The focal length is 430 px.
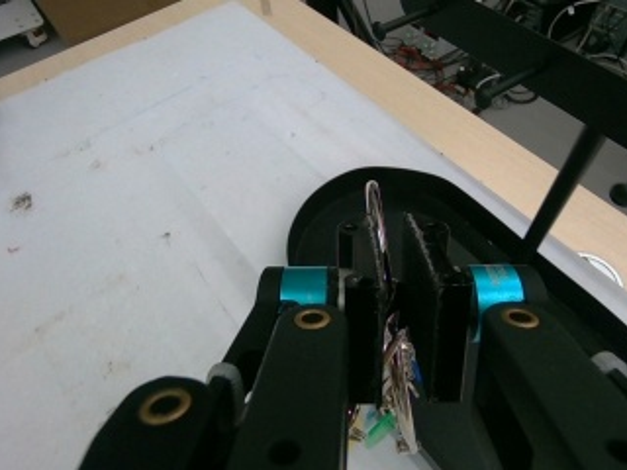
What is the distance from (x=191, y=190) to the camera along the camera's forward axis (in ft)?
1.334

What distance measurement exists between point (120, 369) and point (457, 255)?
26.8cm

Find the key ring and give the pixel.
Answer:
(375, 230)

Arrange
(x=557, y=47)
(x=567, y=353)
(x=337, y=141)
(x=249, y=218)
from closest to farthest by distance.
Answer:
(x=567, y=353)
(x=557, y=47)
(x=249, y=218)
(x=337, y=141)

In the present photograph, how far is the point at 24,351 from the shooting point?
337 mm

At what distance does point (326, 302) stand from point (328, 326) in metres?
0.014

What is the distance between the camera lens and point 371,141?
1.352 feet

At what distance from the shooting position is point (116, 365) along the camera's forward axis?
322 mm

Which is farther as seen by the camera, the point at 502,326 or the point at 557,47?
the point at 557,47

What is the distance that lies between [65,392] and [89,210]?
6.59 inches

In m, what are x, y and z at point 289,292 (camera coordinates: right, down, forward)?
(-0.005, 0.011, 0.085)

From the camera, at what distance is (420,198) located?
0.364m

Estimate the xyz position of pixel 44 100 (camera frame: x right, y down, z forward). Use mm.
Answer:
(-309, -155, 512)

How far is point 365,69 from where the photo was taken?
0.502 meters

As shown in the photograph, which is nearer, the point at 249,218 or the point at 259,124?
the point at 249,218

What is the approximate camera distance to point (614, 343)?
275 millimetres

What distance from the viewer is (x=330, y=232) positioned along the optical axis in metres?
0.362

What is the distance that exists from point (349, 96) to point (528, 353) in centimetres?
42.8
